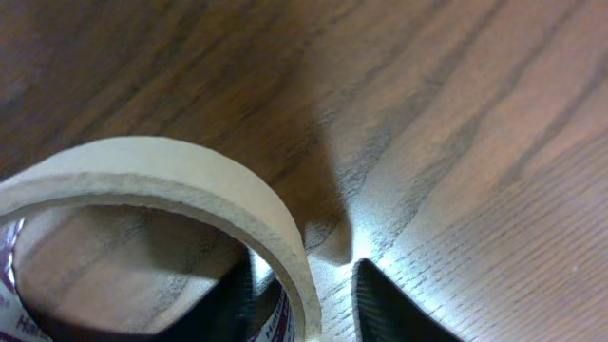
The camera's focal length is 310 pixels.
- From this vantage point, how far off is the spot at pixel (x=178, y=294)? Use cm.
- 9.6 centimetres or so.
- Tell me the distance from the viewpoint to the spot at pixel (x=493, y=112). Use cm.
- Somewhere near 9.1 centimetres.
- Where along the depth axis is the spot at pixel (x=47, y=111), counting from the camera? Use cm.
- Estimated at 7.2 centimetres.
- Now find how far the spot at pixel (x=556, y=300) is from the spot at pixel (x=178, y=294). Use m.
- Estimated: 0.147 metres.
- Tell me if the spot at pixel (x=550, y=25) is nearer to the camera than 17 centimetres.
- Yes.
